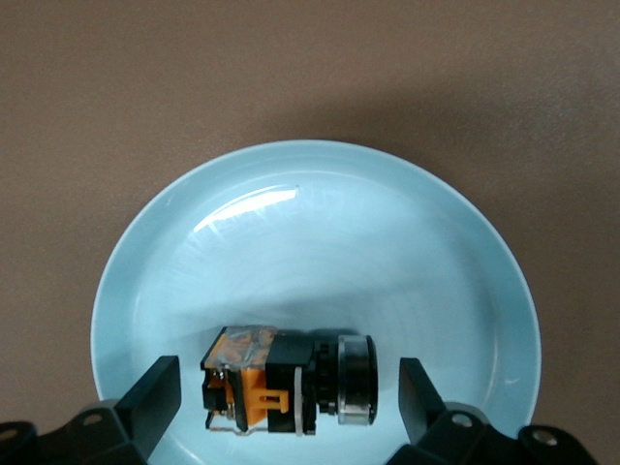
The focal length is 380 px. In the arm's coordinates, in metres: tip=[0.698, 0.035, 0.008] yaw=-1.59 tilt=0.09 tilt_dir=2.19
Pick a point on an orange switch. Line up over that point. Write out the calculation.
Orange switch: at (281, 381)
Going straight down, the gripper lands at: (289, 378)
Offset right in the picture ≈ 0.002 m
Offset up in the picture ≈ 0.013 m
Picture right, in the arm's axes = (cos(yaw), sin(yaw)) = (cos(-1.59), sin(-1.59)) = (-0.019, -1.000)
Picture up, in the arm's axes = (-sin(yaw), cos(yaw)) = (1.000, -0.019)
Move = offset right × picture right + offset up × picture up = 0.002 × (-0.019, -1.000) + 0.013 × (1.000, -0.019) = (0.013, -0.002) m
Goal = tip + move = (0.698, 0.035) + (0.013, -0.002) = (0.711, 0.033) m
Distance to move = √(0.013² + (-0.002)²) = 0.013 m
Already lined up (within 0.02 m)? 0.013 < 0.02, so yes
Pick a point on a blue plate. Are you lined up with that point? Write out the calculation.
Blue plate: at (194, 252)
Going straight down, the gripper lands at: (289, 378)
Offset right in the picture ≈ -0.039 m
Offset up in the picture ≈ 0.056 m
Picture right, in the arm's axes = (cos(yaw), sin(yaw)) = (cos(-1.59), sin(-1.59)) = (-0.019, -1.000)
Picture up, in the arm's axes = (-sin(yaw), cos(yaw)) = (1.000, -0.019)
Move = offset right × picture right + offset up × picture up = -0.039 × (-0.019, -1.000) + 0.056 × (1.000, -0.019) = (0.057, 0.038) m
Goal = tip + move = (0.698, 0.035) + (0.057, 0.038) = (0.755, 0.073) m
Distance to move = √(0.057² + 0.038²) = 0.069 m
Lined up (within 0.02 m)? 0.069 ≥ 0.02, so no
